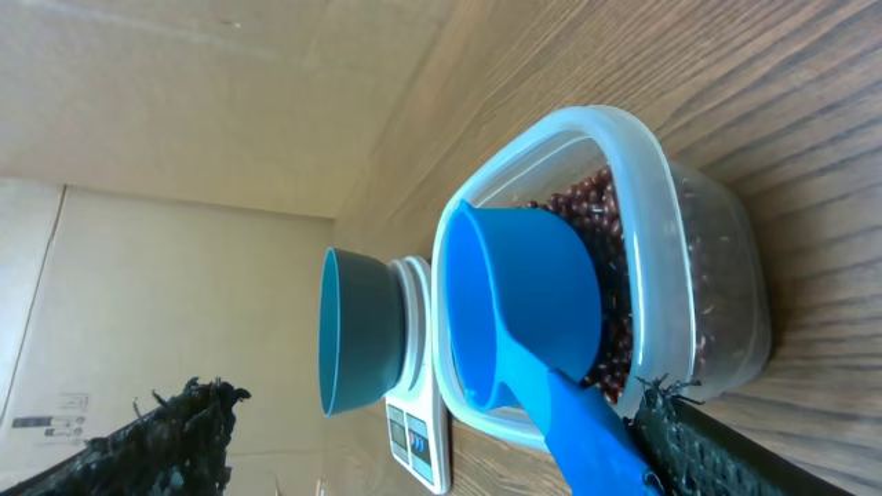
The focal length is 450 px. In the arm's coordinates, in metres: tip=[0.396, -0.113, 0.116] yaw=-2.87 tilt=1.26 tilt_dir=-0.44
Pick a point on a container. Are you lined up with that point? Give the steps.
Container: pixel (691, 331)
Where the gripper would land if lowered straight down: (804, 393)
Error right in the picture ≈ 0.013 m, ignoring height (the point only appears left of the landing spot because of the viewpoint)
Error up in the picture ≈ 0.017 m
Picture right, in the arm's axes = (cos(yaw), sin(yaw)) = (cos(-2.87), sin(-2.87)) = (-0.963, -0.268)
Picture up, in the arm's axes = (-sin(yaw), cos(yaw)) = (0.268, -0.963)
Move = error right × picture right + error up × picture up = 0.013 × (-0.963, -0.268) + 0.017 × (0.268, -0.963) = (-0.008, -0.020) m
Target = tip + move = (0.396, -0.113) + (-0.008, -0.020) = (0.388, -0.133) m
Distance to move = √((-0.008)² + (-0.020)²) = 0.022 m
Lined up (within 0.02 m)? 0.022 ≥ 0.02, so no
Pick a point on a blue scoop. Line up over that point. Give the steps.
Blue scoop: pixel (521, 295)
Where the gripper would land if lowered straight down: (804, 393)
Error right in the picture ≈ -0.045 m
Error up in the picture ≈ 0.032 m
Picture right, in the arm's axes = (cos(yaw), sin(yaw)) = (cos(-2.87), sin(-2.87)) = (-0.963, -0.268)
Picture up, in the arm's axes = (-sin(yaw), cos(yaw)) = (0.268, -0.963)
Move = error right × picture right + error up × picture up = -0.045 × (-0.963, -0.268) + 0.032 × (0.268, -0.963) = (0.052, -0.019) m
Target = tip + move = (0.396, -0.113) + (0.052, -0.019) = (0.448, -0.132) m
Distance to move = √(0.052² + (-0.019)²) = 0.055 m
Lined up already (within 0.02 m)? 0.055 ≥ 0.02, so no
